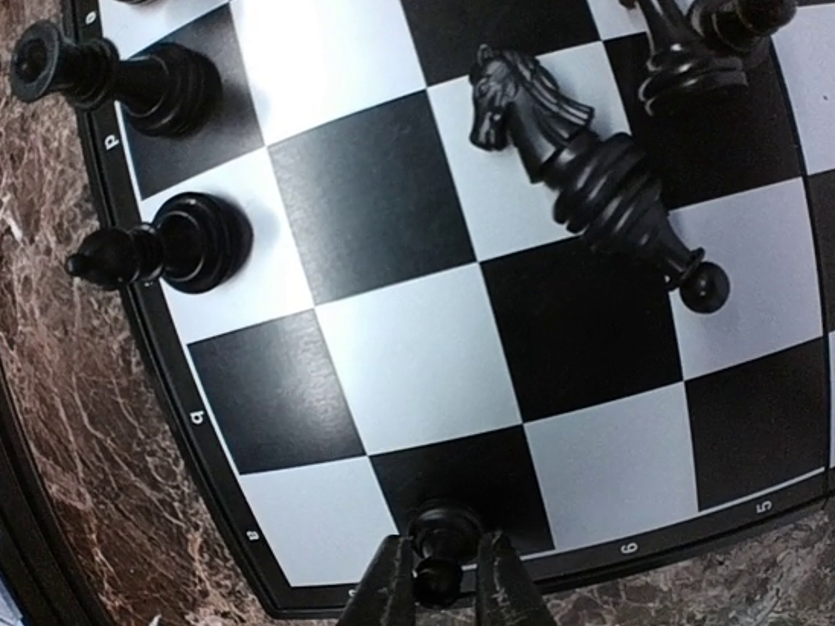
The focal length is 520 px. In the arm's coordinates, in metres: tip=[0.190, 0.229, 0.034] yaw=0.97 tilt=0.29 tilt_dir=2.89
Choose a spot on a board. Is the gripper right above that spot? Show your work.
Board: pixel (428, 367)
Spot straight below the gripper: (445, 557)
Error right in the picture ≈ -0.003 m
Error up in the picture ≈ 0.037 m
Picture right, in the arm's axes = (cos(yaw), sin(yaw)) = (cos(0.97), sin(0.97)) = (0.565, 0.825)
Picture up, in the arm's axes = (-sin(yaw), cos(yaw)) = (-0.825, 0.565)
Move = error right × picture right + error up × picture up = -0.003 × (0.565, 0.825) + 0.037 × (-0.825, 0.565) = (-0.032, 0.018) m
New position = tip + move = (0.190, 0.229) + (-0.032, 0.018) = (0.158, 0.247) m
Distance to move = √((-0.032)² + 0.018²) = 0.037 m
Lined up (within 0.02 m)? 0.037 ≥ 0.02, so no
